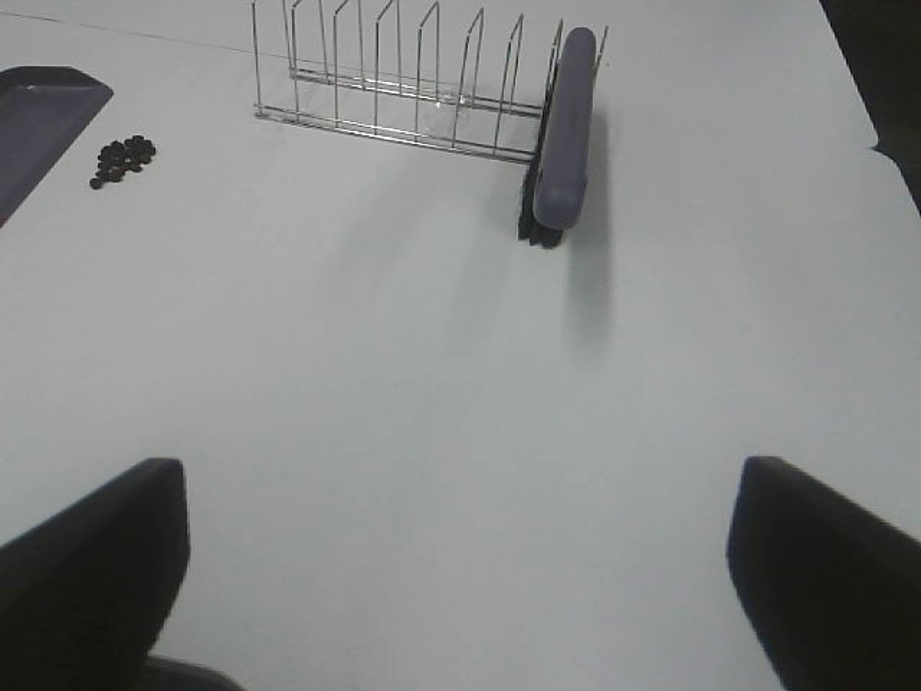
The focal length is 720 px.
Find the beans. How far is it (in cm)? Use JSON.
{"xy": [124, 159], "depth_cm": 59.5}
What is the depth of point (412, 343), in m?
0.483
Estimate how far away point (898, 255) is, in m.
0.589
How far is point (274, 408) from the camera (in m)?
0.437
